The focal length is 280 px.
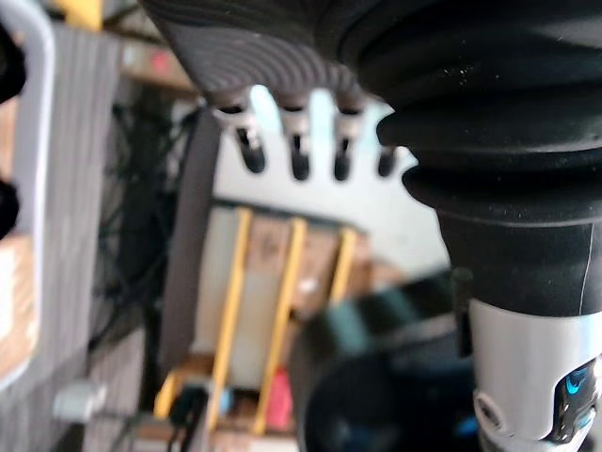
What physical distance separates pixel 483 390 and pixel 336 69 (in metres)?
0.144

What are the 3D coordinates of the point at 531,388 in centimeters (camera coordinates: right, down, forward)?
(8.5, 5.9, 10.9)

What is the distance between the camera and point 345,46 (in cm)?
6.4

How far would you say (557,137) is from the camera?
0.056 m

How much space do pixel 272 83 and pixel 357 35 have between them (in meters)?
0.049

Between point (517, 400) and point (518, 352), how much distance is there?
0.022m

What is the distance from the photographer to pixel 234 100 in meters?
0.107

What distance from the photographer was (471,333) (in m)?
0.131

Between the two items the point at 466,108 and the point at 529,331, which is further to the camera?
the point at 529,331

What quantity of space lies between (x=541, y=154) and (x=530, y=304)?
0.054 metres

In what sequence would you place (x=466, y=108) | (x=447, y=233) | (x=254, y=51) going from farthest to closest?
(x=447, y=233) > (x=254, y=51) > (x=466, y=108)

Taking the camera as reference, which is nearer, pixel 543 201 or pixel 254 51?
pixel 543 201

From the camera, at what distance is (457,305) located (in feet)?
0.430

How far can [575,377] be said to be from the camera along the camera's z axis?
0.093m

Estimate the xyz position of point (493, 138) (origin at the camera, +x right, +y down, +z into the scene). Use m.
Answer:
(0.039, -0.020, 0.060)

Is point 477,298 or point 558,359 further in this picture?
point 477,298

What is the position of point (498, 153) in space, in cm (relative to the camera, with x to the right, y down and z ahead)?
(4.4, -1.9, 6.7)

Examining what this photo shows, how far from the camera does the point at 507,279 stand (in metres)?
0.097

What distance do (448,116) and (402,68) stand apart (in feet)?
0.047

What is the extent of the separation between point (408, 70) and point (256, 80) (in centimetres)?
5.9

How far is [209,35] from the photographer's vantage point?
81mm

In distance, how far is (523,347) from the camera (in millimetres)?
104

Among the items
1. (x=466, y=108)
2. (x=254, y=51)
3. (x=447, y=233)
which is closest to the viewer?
(x=466, y=108)
